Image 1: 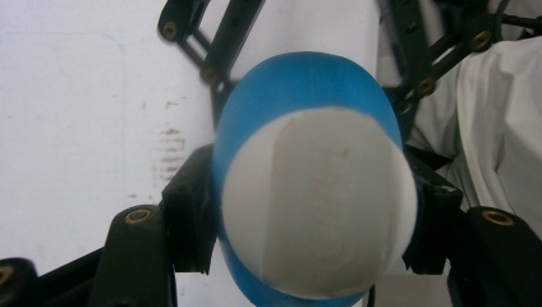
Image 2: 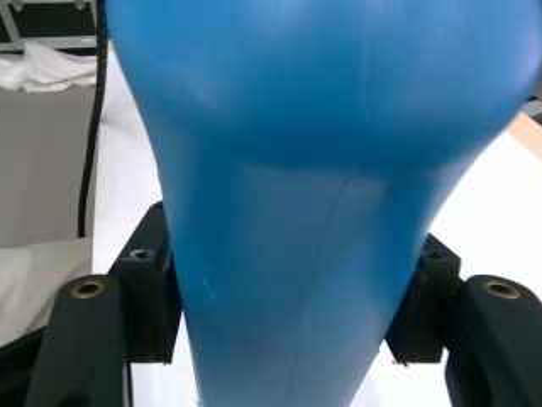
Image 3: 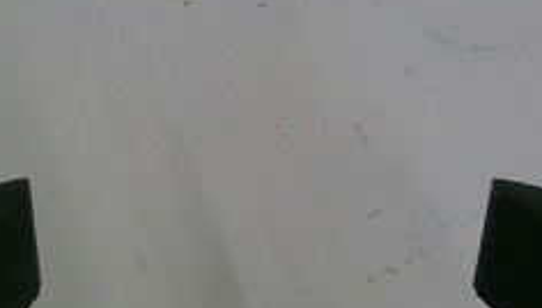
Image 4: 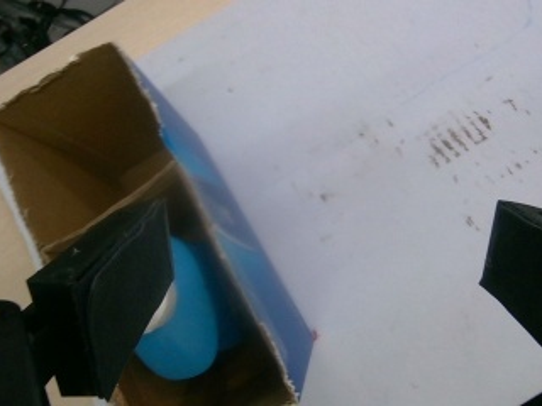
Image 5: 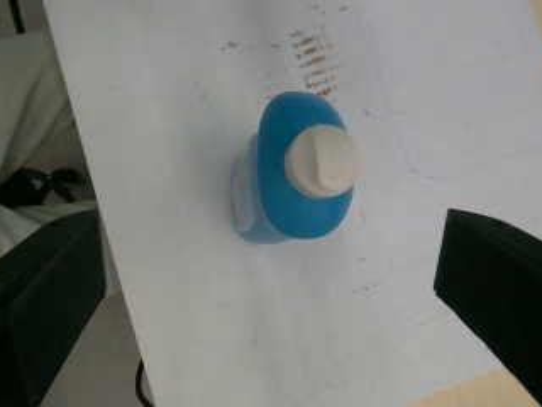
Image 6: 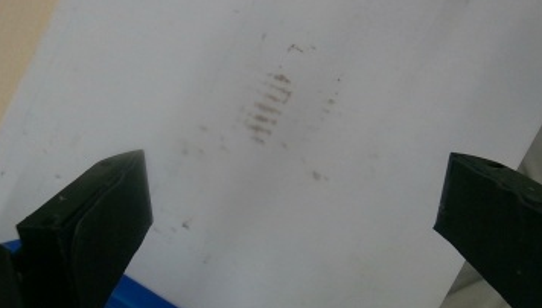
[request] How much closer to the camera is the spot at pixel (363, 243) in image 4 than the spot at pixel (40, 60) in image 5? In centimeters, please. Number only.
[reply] 9
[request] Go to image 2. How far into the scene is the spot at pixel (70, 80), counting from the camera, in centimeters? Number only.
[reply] 164
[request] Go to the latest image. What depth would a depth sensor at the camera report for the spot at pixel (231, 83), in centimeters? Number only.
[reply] 34
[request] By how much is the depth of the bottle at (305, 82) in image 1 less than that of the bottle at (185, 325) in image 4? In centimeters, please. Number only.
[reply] 13
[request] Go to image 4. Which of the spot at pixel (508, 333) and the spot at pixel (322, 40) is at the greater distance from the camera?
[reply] spot at pixel (322, 40)
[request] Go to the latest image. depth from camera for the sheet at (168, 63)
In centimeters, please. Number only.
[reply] 35
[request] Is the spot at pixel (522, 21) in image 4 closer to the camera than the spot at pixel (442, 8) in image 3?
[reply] No.
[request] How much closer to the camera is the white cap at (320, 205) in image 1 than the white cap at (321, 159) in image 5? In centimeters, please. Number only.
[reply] 9
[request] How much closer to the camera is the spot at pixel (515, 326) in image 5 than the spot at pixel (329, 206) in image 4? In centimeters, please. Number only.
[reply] 29
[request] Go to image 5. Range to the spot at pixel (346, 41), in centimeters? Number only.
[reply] 39
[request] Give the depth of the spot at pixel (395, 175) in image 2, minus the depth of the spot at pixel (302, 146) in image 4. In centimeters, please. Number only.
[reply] -34
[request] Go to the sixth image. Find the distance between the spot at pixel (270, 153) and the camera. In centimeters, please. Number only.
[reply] 34
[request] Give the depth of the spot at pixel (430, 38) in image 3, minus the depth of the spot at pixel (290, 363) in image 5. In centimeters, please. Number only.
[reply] -6
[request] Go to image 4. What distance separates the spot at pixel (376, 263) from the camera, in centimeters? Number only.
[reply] 35
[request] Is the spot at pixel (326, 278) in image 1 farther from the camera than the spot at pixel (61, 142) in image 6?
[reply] No.
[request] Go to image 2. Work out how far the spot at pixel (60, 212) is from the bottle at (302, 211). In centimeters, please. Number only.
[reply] 130
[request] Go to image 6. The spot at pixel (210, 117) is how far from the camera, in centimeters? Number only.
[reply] 34
